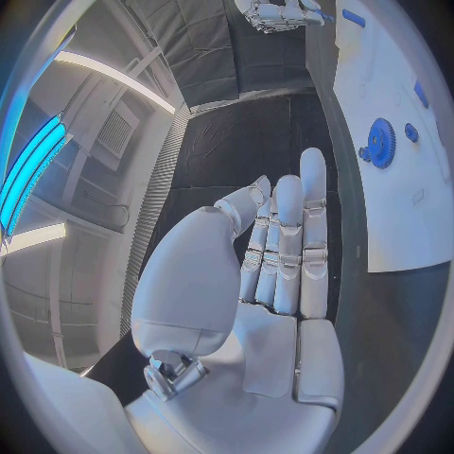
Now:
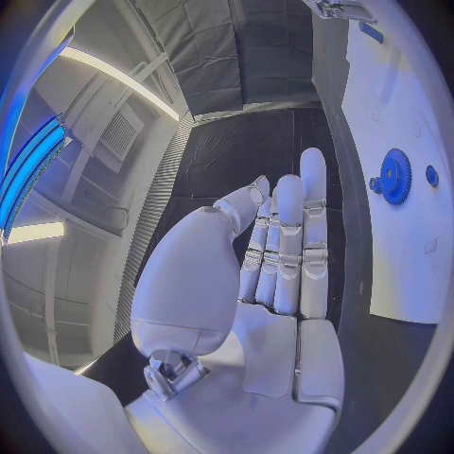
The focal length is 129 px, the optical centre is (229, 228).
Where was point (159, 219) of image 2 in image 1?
[160, 213]
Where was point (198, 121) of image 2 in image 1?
[194, 112]
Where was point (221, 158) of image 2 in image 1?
[219, 147]
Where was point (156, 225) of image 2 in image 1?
[157, 218]
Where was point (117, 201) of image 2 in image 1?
[117, 199]
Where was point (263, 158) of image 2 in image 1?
[260, 145]
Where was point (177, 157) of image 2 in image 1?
[175, 150]
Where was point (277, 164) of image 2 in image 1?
[275, 149]
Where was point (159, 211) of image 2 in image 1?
[159, 204]
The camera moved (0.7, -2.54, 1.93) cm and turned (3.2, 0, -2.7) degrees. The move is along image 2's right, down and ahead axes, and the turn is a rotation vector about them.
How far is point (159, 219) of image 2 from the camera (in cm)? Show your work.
Same point in image 1: (160, 213)
Lens distortion: too large to triangulate
Depth by eye ≈ 118.4 cm
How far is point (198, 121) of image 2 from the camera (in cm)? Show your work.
Same point in image 1: (194, 112)
Lens distortion: too large to triangulate
Depth by eye ≈ 137.0 cm
